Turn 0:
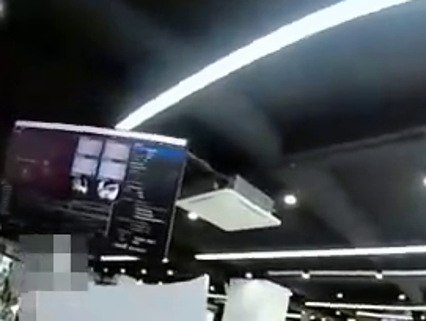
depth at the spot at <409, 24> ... 1.75 m
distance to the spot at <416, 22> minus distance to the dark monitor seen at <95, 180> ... 0.80 m
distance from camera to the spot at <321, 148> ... 2.97 m
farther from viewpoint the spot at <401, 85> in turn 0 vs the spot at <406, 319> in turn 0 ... the spot at <406, 319> in turn 0
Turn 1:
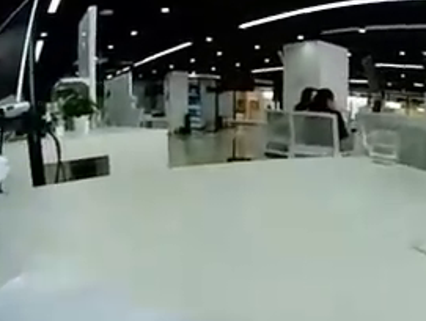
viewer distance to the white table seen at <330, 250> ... 0.24 m
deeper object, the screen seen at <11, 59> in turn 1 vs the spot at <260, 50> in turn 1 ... the spot at <260, 50> in turn 1
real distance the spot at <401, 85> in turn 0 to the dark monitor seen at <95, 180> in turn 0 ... 2.23 m
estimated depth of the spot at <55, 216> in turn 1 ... 0.33 m
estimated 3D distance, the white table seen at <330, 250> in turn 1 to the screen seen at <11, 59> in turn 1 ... 0.67 m
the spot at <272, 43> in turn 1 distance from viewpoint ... 5.59 m
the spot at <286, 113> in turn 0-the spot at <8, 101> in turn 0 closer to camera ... the spot at <286, 113> in turn 0
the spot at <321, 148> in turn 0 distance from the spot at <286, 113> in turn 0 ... 0.50 m
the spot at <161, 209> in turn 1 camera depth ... 0.34 m
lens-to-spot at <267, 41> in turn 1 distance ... 5.57 m
